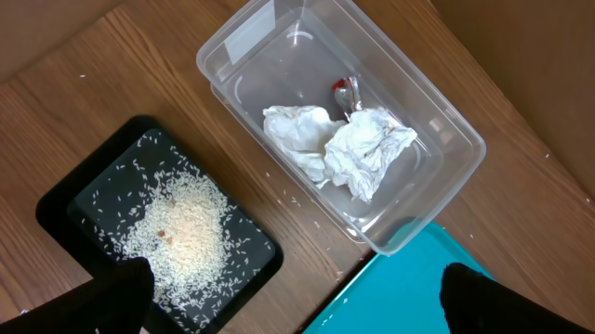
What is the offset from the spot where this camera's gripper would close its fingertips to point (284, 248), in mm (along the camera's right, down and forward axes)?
(-18, 79, 330)

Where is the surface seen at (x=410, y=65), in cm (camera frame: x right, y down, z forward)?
(13.2, -12.1, 35.4)

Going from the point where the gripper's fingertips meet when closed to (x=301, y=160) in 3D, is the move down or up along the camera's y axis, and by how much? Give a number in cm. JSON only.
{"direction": "up", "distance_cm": 4.4}

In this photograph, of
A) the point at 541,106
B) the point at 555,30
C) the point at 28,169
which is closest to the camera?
the point at 555,30

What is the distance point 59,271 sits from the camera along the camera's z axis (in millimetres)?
396

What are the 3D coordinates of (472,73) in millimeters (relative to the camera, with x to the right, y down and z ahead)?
(275, -149, 474)

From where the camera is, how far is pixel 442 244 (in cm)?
44.2

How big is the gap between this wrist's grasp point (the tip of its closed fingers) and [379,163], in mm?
329

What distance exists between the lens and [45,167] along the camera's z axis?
40.3cm

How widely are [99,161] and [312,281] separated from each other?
337mm

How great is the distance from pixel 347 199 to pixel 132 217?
297 mm

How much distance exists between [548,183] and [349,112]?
0.354 metres

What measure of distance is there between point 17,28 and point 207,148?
0.269 m

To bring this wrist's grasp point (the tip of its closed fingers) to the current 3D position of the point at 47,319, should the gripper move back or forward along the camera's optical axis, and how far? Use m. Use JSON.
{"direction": "back", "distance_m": 0.037}

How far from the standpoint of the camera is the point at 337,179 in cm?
38.3

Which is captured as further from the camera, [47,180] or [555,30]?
[47,180]

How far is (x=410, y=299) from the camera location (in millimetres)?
433

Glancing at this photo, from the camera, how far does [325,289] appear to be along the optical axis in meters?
0.427

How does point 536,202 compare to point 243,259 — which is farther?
point 536,202

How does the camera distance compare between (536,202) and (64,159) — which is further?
(536,202)

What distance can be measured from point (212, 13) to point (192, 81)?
0.107 metres

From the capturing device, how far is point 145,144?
0.414 m

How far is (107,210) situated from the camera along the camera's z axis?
0.404 metres

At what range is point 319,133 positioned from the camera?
0.424m

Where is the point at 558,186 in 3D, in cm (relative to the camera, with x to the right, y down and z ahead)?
(41.1, 3.0, 47.3)

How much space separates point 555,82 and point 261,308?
1.640 feet

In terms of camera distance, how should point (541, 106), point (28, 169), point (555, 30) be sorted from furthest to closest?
point (541, 106), point (28, 169), point (555, 30)
